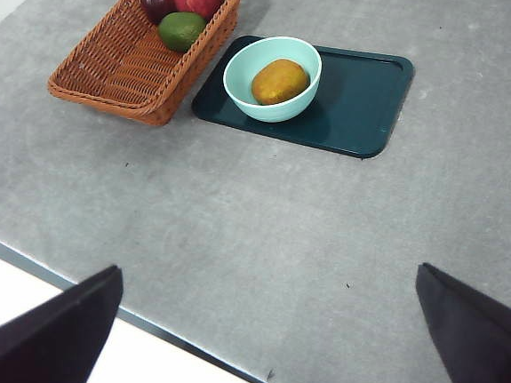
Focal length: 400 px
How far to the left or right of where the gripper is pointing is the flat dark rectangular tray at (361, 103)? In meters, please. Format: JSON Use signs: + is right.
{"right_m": 0.11}
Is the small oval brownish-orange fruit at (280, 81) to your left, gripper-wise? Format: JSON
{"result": false}
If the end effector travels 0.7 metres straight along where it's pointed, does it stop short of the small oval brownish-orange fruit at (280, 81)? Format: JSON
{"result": false}
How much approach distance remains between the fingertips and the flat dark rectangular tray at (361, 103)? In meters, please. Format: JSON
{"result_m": 0.40}
